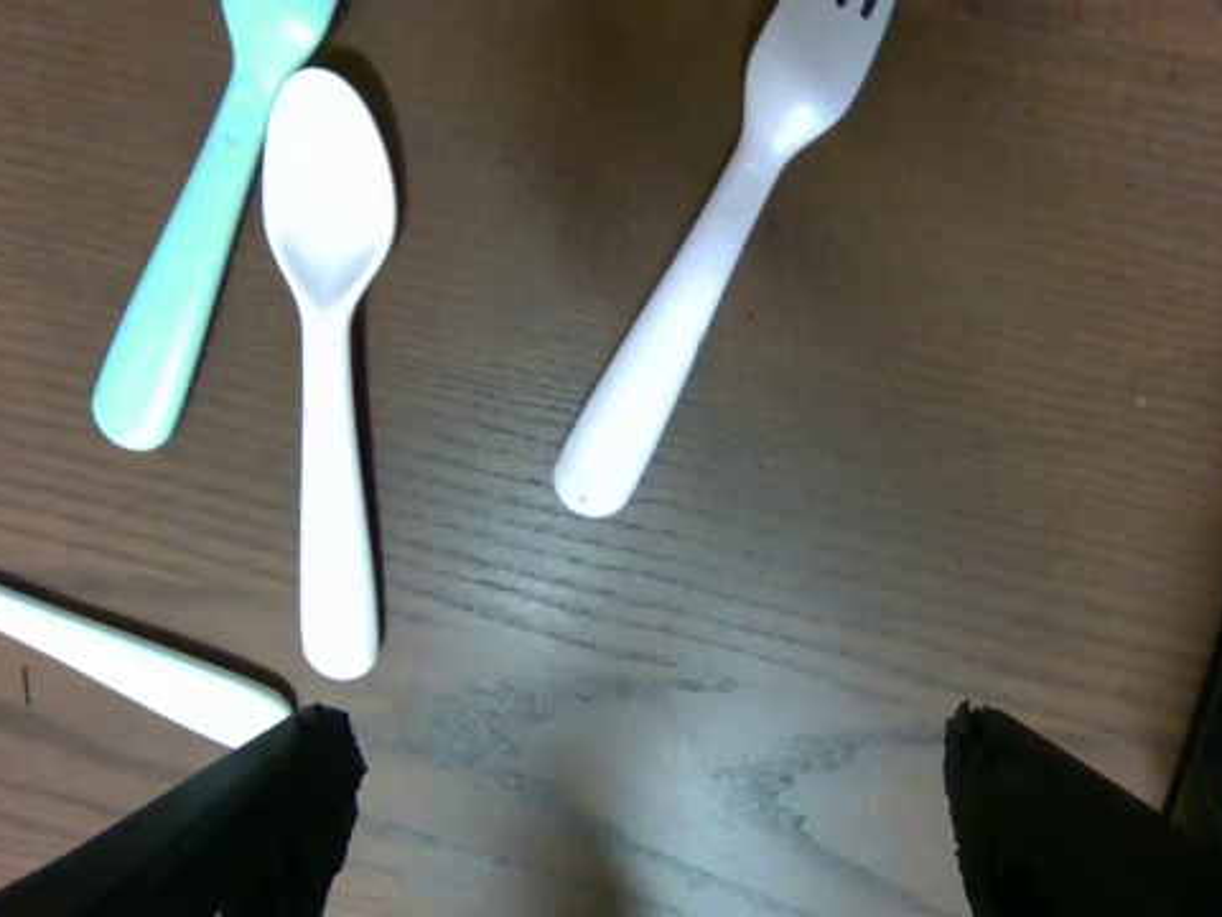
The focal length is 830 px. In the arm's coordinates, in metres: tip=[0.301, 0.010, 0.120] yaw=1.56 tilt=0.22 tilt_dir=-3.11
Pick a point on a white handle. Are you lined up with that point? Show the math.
White handle: pixel (622, 421)
Where the gripper would land: (644, 473)
Offset right in the picture ~ -0.006 m
Offset up in the picture ~ 0.014 m
Picture right, in the arm's axes = (cos(yaw), sin(yaw)) = (cos(1.56), sin(1.56)) = (0.011, 1.000)
Picture up, in the arm's axes = (-sin(yaw), cos(yaw)) = (-1.000, 0.011)
Move = offset right * picture right + offset up * picture up = -0.006 * (0.011, 1.000) + 0.014 * (-1.000, 0.011) = (-0.014, -0.006) m
Goal = tip + move = (0.301, 0.010) + (-0.014, -0.006) = (0.287, 0.004) m
Length of the move = sqrt((-0.014)**2 + (-0.006)**2) = 0.015 m
Lined up (within 0.02 m)? 0.015 < 0.02, so yes
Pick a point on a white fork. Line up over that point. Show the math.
White fork: pixel (775, 138)
Where the gripper would land: (644, 473)
Offset right in the picture ~ 0.029 m
Offset up in the picture ~ 0.083 m
Picture right, in the arm's axes = (cos(yaw), sin(yaw)) = (cos(1.56), sin(1.56)) = (0.011, 1.000)
Picture up, in the arm's axes = (-sin(yaw), cos(yaw)) = (-1.000, 0.011)
Move = offset right * picture right + offset up * picture up = 0.029 * (0.011, 1.000) + 0.083 * (-1.000, 0.011) = (-0.083, 0.030) m
Goal = tip + move = (0.301, 0.010) + (-0.083, 0.030) = (0.218, 0.040) m
Length of the move = sqrt((-0.083)**2 + 0.030**2) = 0.088 m
Lined up to begin with (within 0.02 m)? 0.088 >= 0.02, so no
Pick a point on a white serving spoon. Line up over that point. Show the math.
White serving spoon: pixel (327, 174)
Where the gripper would land: (644, 473)
Offset right in the picture ~ -0.077 m
Offset up in the picture ~ 0.074 m
Picture right, in the arm's axes = (cos(yaw), sin(yaw)) = (cos(1.56), sin(1.56)) = (0.011, 1.000)
Picture up, in the arm's axes = (-sin(yaw), cos(yaw)) = (-1.000, 0.011)
Move = offset right * picture right + offset up * picture up = -0.077 * (0.011, 1.000) + 0.074 * (-1.000, 0.011) = (-0.075, -0.076) m
Goal = tip + move = (0.301, 0.010) + (-0.075, -0.076) = (0.226, -0.066) m
Length of the move = sqrt((-0.075)**2 + (-0.076)**2) = 0.107 m
Lined up to begin with (within 0.02 m)? 0.107 >= 0.02, so no
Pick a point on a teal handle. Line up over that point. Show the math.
Teal handle: pixel (154, 357)
Where the gripper would land: (644, 473)
Offset right in the picture ~ -0.127 m
Offset up in the picture ~ 0.029 m
Picture right, in the arm's axes = (cos(yaw), sin(yaw)) = (cos(1.56), sin(1.56)) = (0.011, 1.000)
Picture up, in the arm's axes = (-sin(yaw), cos(yaw)) = (-1.000, 0.011)
Move = offset right * picture right + offset up * picture up = -0.127 * (0.011, 1.000) + 0.029 * (-1.000, 0.011) = (-0.030, -0.127) m
Goal = tip + move = (0.301, 0.010) + (-0.030, -0.127) = (0.271, -0.117) m
Length of the move = sqrt((-0.030)**2 + (-0.127)**2) = 0.130 m
Lined up to begin with (within 0.02 m)? 0.130 >= 0.02, so no
